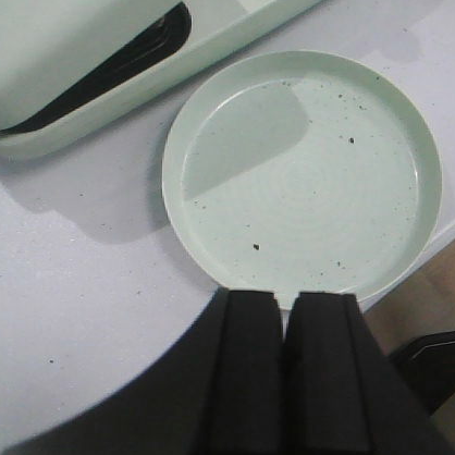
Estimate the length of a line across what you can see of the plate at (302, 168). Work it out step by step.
True size ~ 18.3 cm
Edges: (163, 192), (438, 164)
Size in the image = sqrt((438 - 163)**2 + (192 - 164)**2) = 276 px
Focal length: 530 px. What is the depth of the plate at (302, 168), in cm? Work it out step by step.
Distance = focal length * true size / size in the image = 530 * 18.3 / 276 = 35.1 cm
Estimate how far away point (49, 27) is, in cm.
26.8
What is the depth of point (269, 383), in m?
0.083
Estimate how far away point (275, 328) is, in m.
0.100
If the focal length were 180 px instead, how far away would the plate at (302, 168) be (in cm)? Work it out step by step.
Distance = focal length * true size / size in the image = 180 * 18.3 / 276 = 11.9 cm
